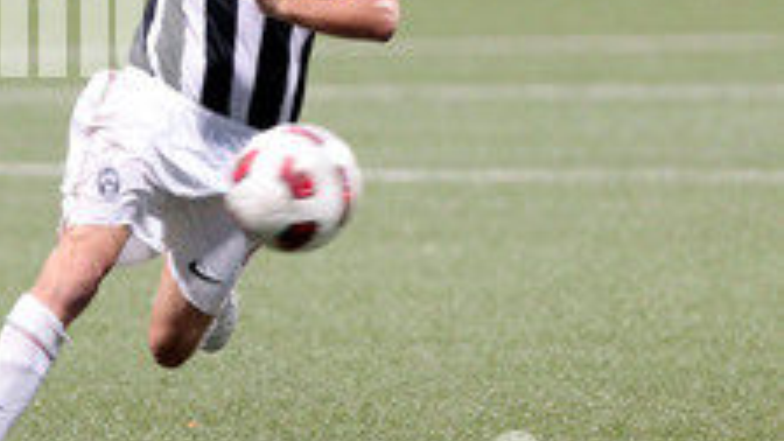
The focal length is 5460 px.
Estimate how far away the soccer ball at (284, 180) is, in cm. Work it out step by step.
Edges: (226, 187), (362, 187)
Actual size ≈ 30.4 cm
Size in pixels = 362 − 226 = 136 px
Depth = focal length × actual size / size in pixels = 5460 × 30.4 / 136 = 1220.5 cm
